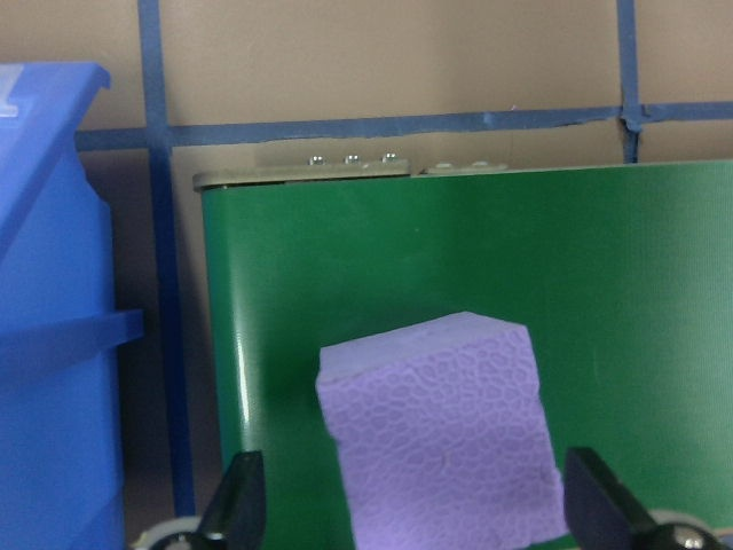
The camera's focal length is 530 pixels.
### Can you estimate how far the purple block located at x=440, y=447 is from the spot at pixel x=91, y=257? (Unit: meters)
0.168 m

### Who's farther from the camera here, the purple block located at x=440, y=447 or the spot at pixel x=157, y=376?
the spot at pixel x=157, y=376

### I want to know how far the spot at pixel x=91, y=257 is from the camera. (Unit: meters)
0.225 m

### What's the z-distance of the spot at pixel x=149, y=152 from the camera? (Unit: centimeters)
25.8 cm

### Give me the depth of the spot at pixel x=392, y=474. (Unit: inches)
5.8 in

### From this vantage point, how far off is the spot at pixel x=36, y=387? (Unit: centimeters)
17.1 cm

